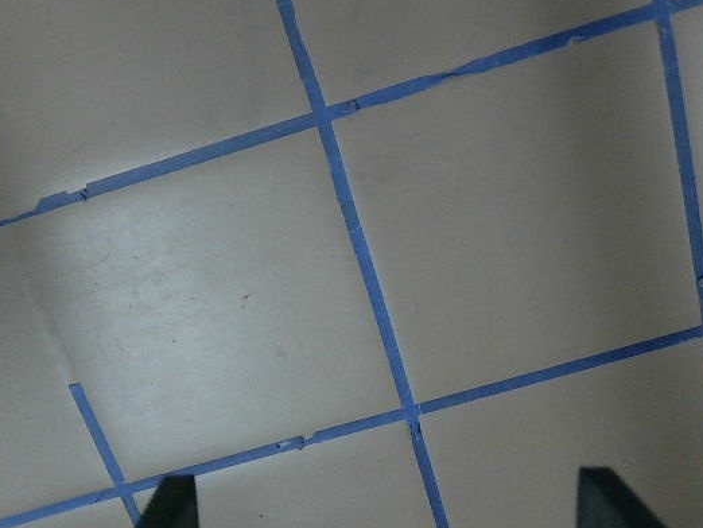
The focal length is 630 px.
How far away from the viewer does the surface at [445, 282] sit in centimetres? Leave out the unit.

47.2

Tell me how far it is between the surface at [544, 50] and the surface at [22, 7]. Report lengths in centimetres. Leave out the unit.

35.1

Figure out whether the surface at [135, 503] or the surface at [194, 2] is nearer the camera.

surface at [194, 2]

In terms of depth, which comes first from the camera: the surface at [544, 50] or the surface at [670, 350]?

surface at [544, 50]

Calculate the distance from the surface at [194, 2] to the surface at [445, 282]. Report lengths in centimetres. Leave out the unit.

26.3

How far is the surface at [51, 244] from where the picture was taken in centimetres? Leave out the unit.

45.7

